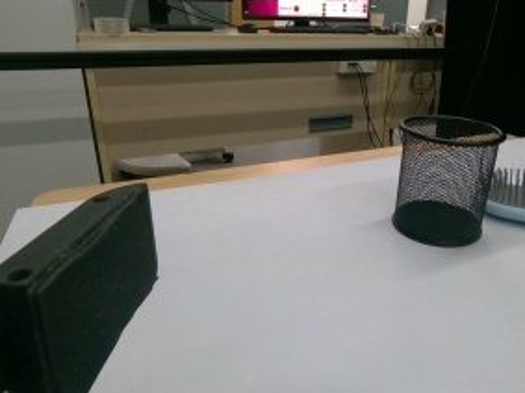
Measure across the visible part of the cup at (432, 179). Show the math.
Actual span: about 7.4 cm
Endpoints: (400, 176), (488, 185)
Span in the image = sqrt((488 - 400)^2 + (185 - 176)^2) = 88 px
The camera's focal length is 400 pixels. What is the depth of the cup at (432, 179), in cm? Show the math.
Distance = focal length * actual span / span in the image = 400 * 7.4 / 88 = 33.6 cm
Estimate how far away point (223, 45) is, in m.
1.408
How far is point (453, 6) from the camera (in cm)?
146.4
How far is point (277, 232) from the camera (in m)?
0.370
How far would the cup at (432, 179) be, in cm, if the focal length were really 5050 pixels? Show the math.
Distance = focal length * actual span / span in the image = 5050 * 7.4 / 88 = 424.7 cm
